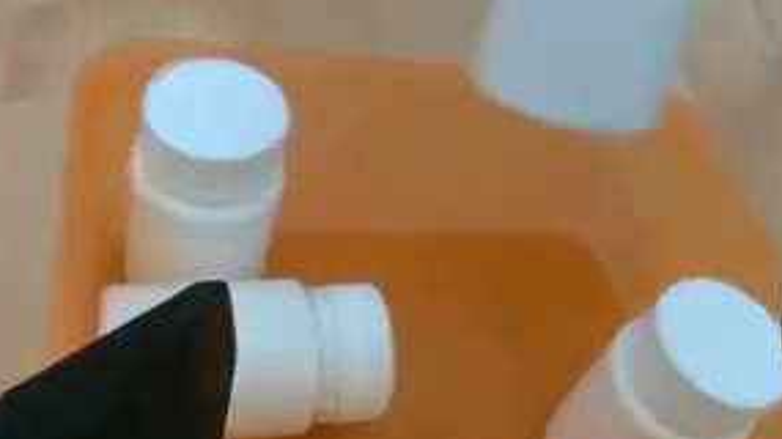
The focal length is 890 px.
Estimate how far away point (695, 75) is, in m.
0.410
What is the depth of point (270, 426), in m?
0.221
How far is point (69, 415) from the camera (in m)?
0.071
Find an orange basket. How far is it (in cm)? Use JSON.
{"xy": [519, 226], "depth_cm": 31.4}
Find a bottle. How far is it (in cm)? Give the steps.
Position in the image: (215, 116)
Edges: (129, 167), (283, 175)
Size in the image = sqrt((283 - 129)^2 + (175 - 167)^2) = 154 px
Actual size ≈ 3.7 cm
Distance from the camera = focal length * actual size / size in the image = 890 * 3.7 / 154 = 21.4 cm
